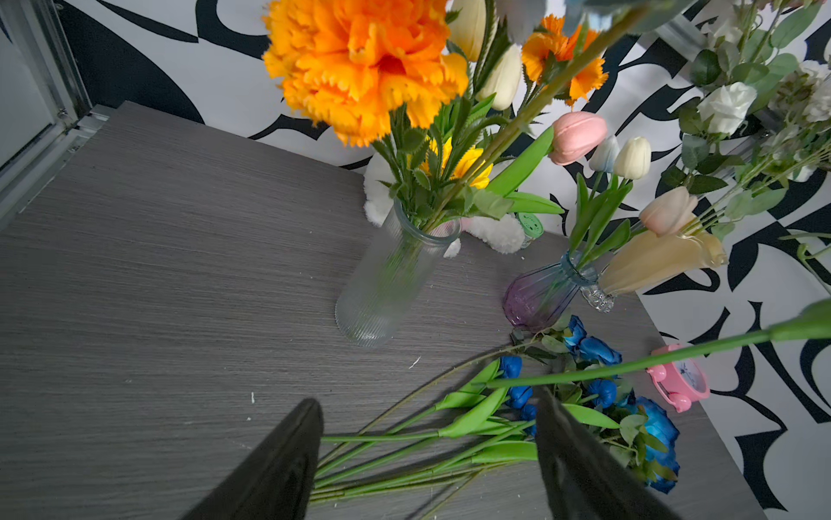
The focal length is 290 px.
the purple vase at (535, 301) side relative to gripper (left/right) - Right
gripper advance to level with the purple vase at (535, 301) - 31 cm
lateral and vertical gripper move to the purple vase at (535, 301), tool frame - 18 cm right, then 19 cm down
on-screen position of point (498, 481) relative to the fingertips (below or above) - Below
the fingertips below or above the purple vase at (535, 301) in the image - Below
